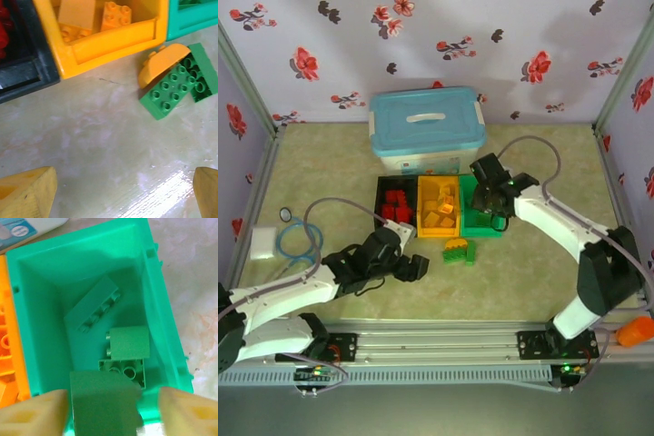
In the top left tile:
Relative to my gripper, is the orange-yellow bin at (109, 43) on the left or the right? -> Left
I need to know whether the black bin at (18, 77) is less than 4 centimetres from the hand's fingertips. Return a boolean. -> False
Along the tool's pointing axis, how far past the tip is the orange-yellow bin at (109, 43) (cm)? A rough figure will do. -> 10 centimetres
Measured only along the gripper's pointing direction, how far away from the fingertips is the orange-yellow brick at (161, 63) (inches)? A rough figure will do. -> 5 inches
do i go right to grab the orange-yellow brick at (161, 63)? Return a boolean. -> True
